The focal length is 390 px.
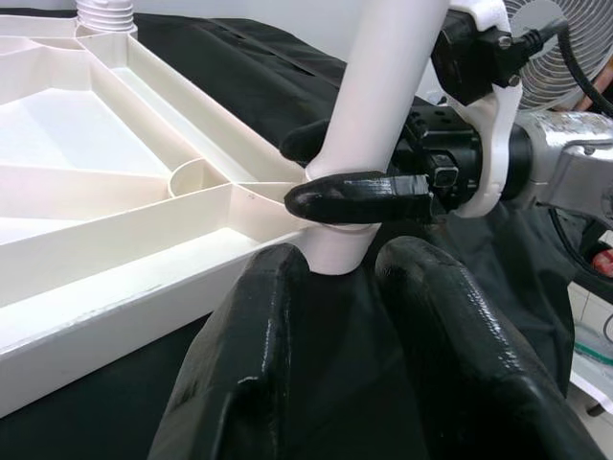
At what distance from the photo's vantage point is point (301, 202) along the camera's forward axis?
17.8 centimetres

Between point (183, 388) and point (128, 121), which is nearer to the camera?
point (183, 388)

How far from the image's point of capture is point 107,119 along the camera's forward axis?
1.039ft

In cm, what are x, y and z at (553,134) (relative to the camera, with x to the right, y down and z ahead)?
(13.0, -5.0, 20.4)

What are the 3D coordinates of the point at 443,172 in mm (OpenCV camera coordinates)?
(65, -26, 186)

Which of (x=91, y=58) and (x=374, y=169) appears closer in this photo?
(x=374, y=169)

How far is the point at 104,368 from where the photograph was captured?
16.9 centimetres

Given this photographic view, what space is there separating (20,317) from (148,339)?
0.184ft

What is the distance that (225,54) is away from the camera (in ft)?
1.636

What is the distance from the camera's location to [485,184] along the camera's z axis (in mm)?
196

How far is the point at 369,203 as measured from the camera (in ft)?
0.594

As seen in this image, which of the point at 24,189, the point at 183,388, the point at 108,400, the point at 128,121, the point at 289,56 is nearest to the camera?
the point at 183,388

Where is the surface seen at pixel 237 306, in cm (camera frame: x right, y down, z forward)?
(-1.3, 1.4, 6.8)

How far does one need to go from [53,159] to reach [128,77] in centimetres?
15.2

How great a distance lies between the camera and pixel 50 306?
17.8 cm

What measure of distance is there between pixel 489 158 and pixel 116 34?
0.372m

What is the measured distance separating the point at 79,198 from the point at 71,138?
89 millimetres

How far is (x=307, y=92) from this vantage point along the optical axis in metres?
0.465

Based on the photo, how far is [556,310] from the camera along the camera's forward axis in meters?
0.292

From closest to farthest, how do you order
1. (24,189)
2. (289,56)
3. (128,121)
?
(24,189)
(128,121)
(289,56)

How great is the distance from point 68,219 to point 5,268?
0.224 feet

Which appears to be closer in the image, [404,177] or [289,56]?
[404,177]
